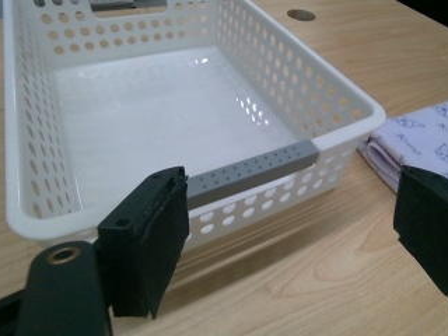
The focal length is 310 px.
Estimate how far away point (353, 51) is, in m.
0.44
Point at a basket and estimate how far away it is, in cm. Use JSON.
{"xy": [186, 87], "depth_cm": 33.3}
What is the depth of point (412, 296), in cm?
20.3
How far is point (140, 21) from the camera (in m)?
0.34
